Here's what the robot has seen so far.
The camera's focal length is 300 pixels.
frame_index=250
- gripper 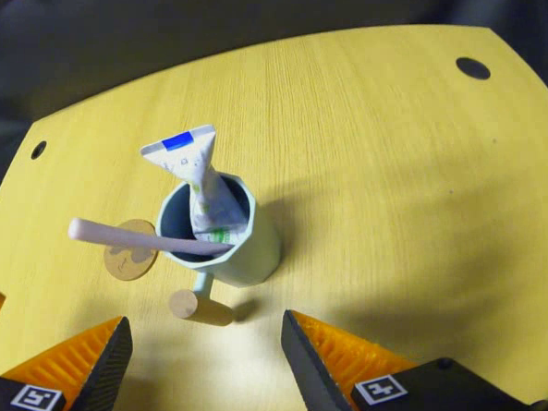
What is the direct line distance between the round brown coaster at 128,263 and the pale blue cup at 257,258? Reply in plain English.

distance from the round brown coaster at 128,263 to the pale blue cup at 257,258 is roughly 17.0 cm

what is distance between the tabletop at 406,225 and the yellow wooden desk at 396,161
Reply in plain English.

The tabletop at 406,225 and the yellow wooden desk at 396,161 sit about 8.2 cm from each other.

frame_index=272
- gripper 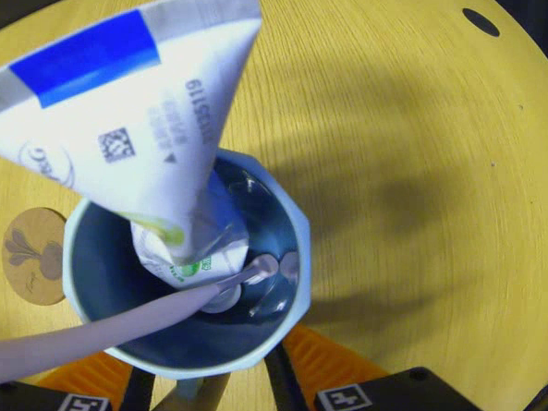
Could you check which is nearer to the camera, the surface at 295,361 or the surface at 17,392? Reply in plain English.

Of the surface at 295,361 and the surface at 17,392, the shallower in depth is the surface at 17,392.

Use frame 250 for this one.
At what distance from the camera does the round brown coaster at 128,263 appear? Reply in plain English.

The round brown coaster at 128,263 appears at a camera distance of 30.1 cm.

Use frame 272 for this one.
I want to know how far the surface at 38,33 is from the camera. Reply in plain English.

The surface at 38,33 lies at roughly 21.1 cm from the camera.

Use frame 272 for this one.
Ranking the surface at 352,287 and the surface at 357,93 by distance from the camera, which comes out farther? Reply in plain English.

Checking the surface at 352,287 against the surface at 357,93, the farther from the camera turns out to be the surface at 357,93.

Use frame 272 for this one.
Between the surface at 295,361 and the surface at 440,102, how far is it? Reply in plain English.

The surface at 295,361 lies at a distance from the surface at 440,102 of about 23.3 cm.

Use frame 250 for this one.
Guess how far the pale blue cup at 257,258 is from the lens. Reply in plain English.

From where the picture was taken, the pale blue cup at 257,258 is about 22.5 cm away.

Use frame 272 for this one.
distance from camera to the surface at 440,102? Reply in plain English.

From where the picture was taken, the surface at 440,102 is about 20.6 cm away.

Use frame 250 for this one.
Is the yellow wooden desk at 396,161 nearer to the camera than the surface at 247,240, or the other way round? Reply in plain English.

Between the yellow wooden desk at 396,161 and the surface at 247,240, the nearer to the camera turns out to be the surface at 247,240.

